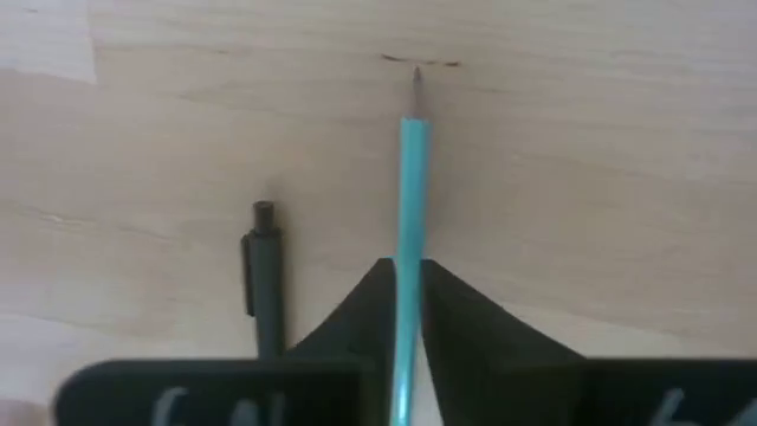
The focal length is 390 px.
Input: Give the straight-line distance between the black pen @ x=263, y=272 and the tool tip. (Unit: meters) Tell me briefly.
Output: From the fingertips, the distance to the black pen @ x=263, y=272 comes to 0.049 m.
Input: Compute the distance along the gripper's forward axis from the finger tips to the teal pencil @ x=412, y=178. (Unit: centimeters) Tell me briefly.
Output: Looking down the gripper's axis, the fingertips are behind the teal pencil @ x=412, y=178 by 1.2 cm.
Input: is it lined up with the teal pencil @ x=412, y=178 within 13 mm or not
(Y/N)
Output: N
